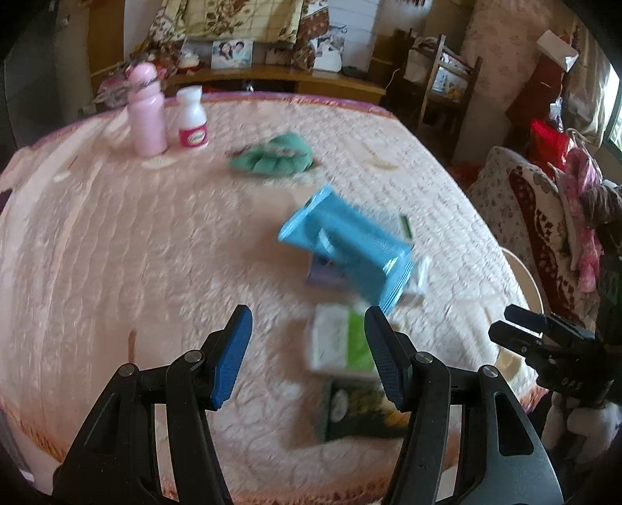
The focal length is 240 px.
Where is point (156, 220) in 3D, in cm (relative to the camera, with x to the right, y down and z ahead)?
(-18.0, -4.1, 24.5)

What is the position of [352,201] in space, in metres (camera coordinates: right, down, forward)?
(0.061, -0.072, 0.313)

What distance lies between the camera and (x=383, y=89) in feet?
3.795

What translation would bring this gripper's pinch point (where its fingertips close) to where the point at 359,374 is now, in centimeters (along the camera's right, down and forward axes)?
(3.9, 5.5, 2.9)

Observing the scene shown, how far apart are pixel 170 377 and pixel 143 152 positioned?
16.01 inches

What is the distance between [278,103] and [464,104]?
4.406 feet

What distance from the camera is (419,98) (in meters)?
1.081

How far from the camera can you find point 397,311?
21.9 centimetres

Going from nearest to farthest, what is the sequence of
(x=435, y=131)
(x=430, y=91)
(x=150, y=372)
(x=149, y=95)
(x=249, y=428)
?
(x=150, y=372) < (x=249, y=428) < (x=149, y=95) < (x=430, y=91) < (x=435, y=131)

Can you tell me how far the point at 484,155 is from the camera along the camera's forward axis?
4.052ft

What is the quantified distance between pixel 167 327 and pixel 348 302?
6.50 inches

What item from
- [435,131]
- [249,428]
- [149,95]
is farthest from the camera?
[435,131]

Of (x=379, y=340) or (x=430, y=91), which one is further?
(x=430, y=91)

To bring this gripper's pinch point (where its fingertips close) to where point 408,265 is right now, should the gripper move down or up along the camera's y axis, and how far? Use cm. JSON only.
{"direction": "up", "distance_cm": 2.5}

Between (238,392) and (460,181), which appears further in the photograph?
(460,181)

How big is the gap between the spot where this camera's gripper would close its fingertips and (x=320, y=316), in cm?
5.7

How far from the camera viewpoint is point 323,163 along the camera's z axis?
36.4cm

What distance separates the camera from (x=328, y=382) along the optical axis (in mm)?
164

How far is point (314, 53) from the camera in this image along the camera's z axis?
3.574 ft

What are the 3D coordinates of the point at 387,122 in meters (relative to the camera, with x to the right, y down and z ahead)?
(0.220, -0.363, 0.566)

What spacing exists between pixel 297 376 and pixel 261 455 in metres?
0.072

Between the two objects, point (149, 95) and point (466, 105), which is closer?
point (149, 95)

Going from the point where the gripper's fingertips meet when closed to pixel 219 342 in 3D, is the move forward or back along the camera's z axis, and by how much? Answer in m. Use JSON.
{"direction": "back", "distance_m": 0.045}

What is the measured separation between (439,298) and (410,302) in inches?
1.77

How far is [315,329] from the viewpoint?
0.179 meters

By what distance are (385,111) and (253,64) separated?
108.1 centimetres

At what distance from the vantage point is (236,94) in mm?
563
